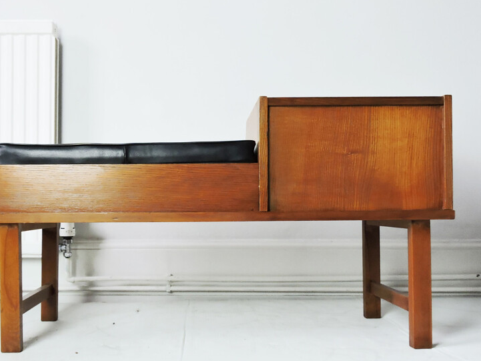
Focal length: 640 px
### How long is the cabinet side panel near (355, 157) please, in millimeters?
Around 380 millimeters.

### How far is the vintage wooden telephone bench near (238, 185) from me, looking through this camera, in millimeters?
Around 1392 millimeters.

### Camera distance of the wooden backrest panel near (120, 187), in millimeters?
Around 1393 millimeters.

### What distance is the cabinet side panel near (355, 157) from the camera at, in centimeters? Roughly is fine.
Around 139 centimeters.

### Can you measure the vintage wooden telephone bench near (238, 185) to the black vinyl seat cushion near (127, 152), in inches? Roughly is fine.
Around 10 inches.

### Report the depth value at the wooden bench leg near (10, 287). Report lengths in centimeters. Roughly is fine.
Around 141 centimeters.

